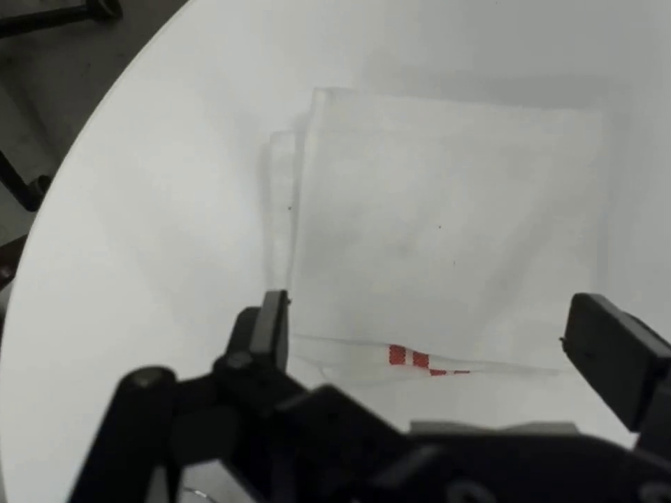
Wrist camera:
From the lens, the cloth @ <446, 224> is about 29.5 centimetres away.
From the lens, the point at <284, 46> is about 28.0 centimetres away.
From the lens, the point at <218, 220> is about 31.5 centimetres away.
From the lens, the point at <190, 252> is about 32.3 centimetres away.
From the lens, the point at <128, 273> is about 33.4 centimetres away.
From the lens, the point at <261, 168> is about 30.1 centimetres away.
